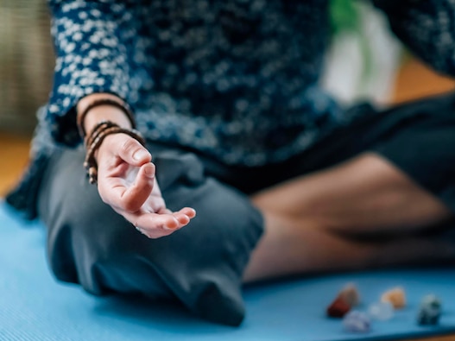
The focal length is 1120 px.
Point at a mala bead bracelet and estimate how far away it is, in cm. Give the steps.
Position in the image: (98, 141)
Endpoints: (84, 165), (119, 126)
Span in pixels = sqrt((119 - 84)^2 + (165 - 126)^2) = 52 px
Real span: about 6.5 cm
Depth = focal length * real span / span in pixels = 1120 * 6.5 / 52 = 140.0 cm
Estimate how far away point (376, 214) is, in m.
1.81
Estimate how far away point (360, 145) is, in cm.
182.1
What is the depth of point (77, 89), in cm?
146.5
